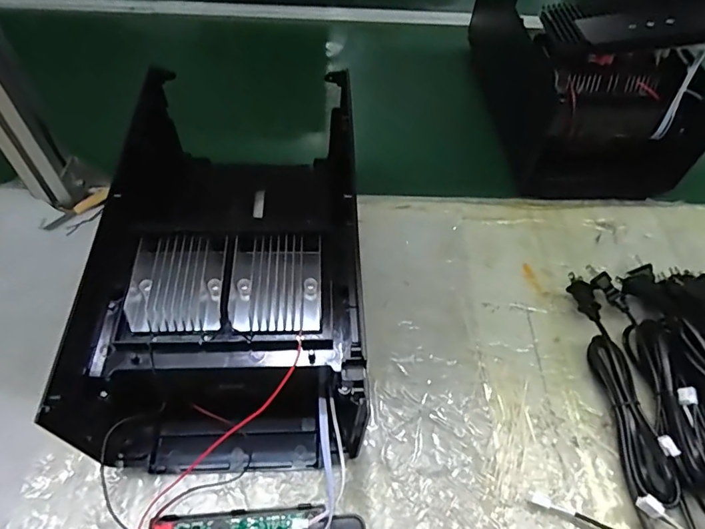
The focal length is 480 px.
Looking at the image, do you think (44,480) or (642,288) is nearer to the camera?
(44,480)

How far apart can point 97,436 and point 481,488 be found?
0.30 metres

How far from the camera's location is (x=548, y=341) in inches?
18.45

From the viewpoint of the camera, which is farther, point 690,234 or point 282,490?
point 690,234

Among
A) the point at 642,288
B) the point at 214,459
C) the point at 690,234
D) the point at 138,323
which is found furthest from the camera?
the point at 690,234

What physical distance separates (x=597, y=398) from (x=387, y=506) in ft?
0.70

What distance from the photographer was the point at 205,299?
36.8 centimetres

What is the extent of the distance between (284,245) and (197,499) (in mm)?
209

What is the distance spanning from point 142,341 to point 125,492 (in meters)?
0.13

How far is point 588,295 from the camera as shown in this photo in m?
0.48

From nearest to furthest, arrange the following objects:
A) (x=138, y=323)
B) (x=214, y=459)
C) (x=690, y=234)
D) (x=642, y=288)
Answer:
(x=138, y=323) → (x=214, y=459) → (x=642, y=288) → (x=690, y=234)

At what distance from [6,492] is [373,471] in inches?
11.22

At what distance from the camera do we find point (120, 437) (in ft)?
1.24

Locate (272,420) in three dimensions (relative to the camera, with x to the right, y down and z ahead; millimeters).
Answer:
(-68, 133, 410)

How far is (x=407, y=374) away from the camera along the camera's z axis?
1.463 feet

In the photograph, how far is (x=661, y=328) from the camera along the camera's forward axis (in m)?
0.45

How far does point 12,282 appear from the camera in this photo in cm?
50.6

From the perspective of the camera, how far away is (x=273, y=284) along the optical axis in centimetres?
36.5

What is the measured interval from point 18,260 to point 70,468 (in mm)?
249

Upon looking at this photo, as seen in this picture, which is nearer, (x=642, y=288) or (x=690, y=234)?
(x=642, y=288)

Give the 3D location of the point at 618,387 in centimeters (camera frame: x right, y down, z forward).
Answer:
(23.6, 10.9, 42.8)

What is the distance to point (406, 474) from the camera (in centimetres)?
39.6

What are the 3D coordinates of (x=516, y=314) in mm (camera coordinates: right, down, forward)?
(165, 50, 485)
